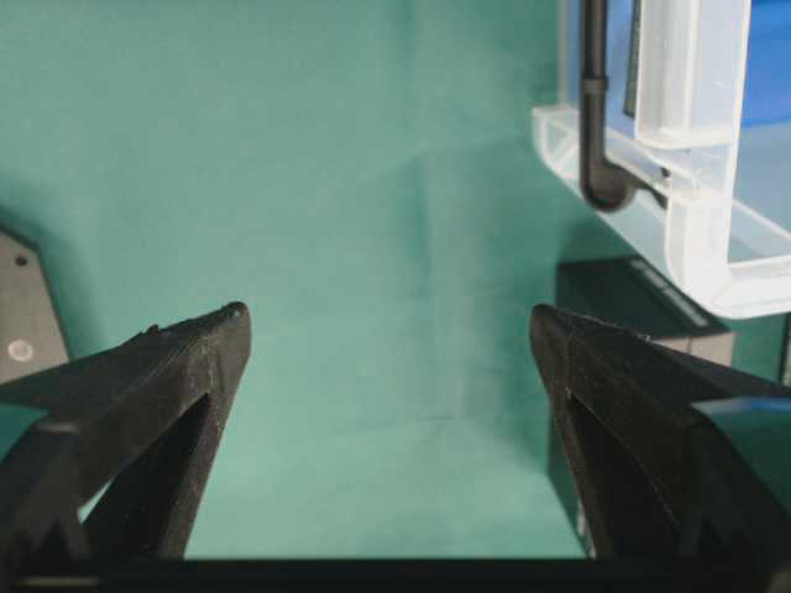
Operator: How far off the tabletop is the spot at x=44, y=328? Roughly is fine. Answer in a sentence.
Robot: The spot at x=44, y=328 is 2 cm above the tabletop.
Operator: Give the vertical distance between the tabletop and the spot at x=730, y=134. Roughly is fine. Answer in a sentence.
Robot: The spot at x=730, y=134 is 16 cm above the tabletop.
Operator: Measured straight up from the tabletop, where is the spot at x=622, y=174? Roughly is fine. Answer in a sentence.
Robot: The spot at x=622, y=174 is 11 cm above the tabletop.
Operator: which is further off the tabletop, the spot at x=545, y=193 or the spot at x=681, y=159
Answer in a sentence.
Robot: The one that's higher is the spot at x=681, y=159.
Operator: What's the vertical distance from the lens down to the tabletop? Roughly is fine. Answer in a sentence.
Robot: The lens's height over the tabletop is 36 cm.
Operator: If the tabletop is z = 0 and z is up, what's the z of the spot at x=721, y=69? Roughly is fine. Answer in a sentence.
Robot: Measured up from the tabletop, the spot at x=721, y=69 is at 16 cm.
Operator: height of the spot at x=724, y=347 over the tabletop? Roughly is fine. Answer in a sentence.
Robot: Relative to the tabletop, the height of the spot at x=724, y=347 is 9 cm.
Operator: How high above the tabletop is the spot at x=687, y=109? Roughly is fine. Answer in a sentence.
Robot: Relative to the tabletop, the height of the spot at x=687, y=109 is 16 cm.
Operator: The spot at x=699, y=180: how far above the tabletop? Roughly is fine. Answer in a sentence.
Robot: Measured up from the tabletop, the spot at x=699, y=180 is at 16 cm.
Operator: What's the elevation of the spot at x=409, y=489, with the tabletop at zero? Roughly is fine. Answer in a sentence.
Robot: Relative to the tabletop, the height of the spot at x=409, y=489 is 0 cm.
